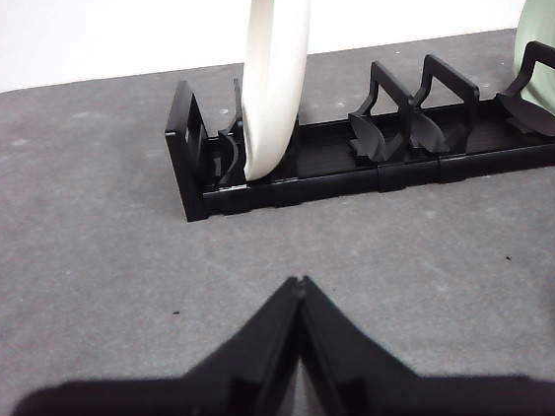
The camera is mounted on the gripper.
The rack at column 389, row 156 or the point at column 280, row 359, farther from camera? The rack at column 389, row 156.
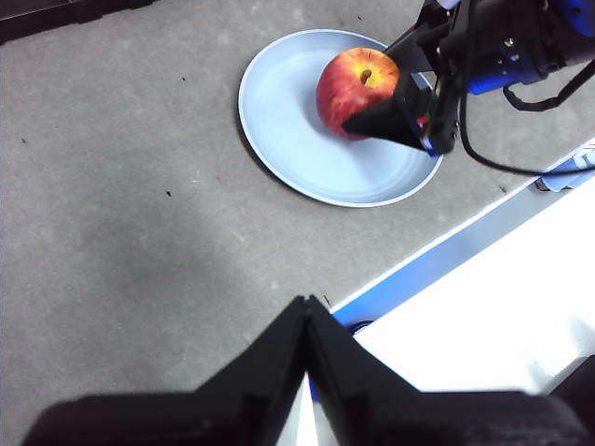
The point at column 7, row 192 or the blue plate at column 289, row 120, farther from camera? The blue plate at column 289, row 120.
